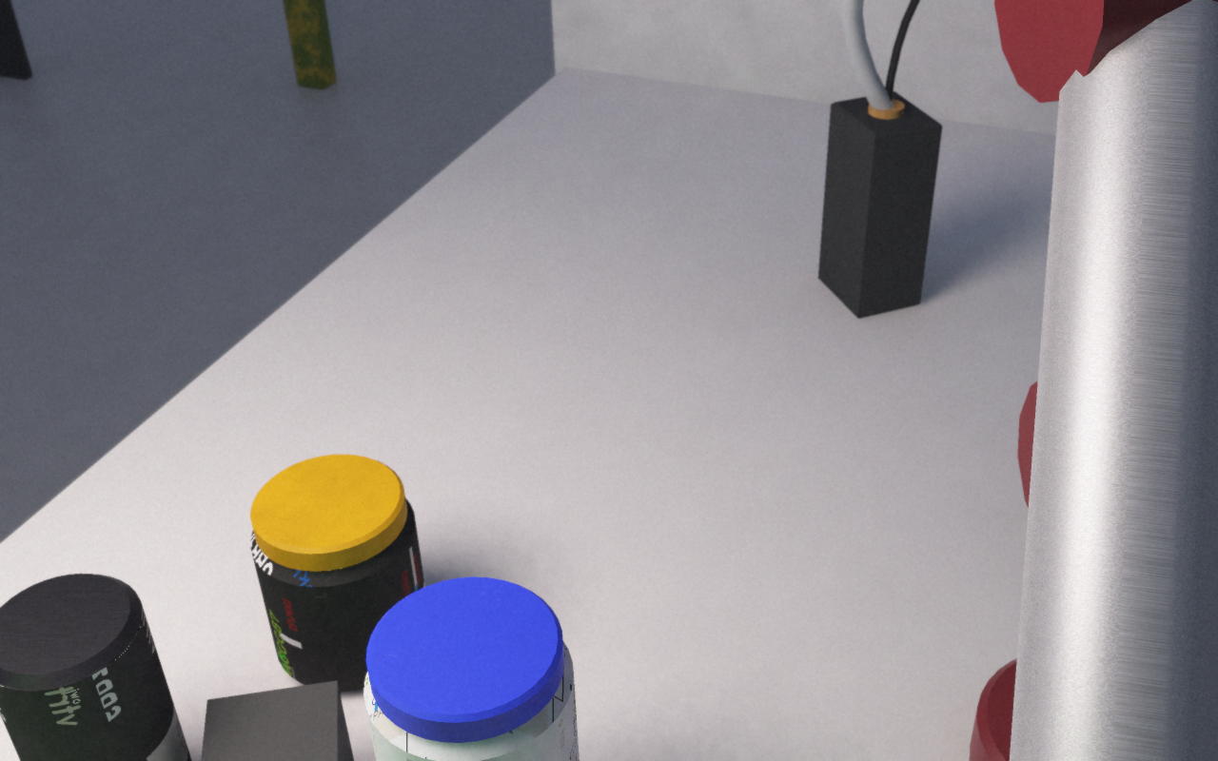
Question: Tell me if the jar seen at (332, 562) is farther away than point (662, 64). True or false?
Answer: False

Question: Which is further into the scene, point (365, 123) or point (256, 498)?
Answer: Point (365, 123)

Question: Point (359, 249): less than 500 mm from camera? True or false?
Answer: False

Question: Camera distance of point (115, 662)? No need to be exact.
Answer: Approx. 535 mm

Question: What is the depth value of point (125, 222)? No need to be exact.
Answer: Approx. 2891 mm

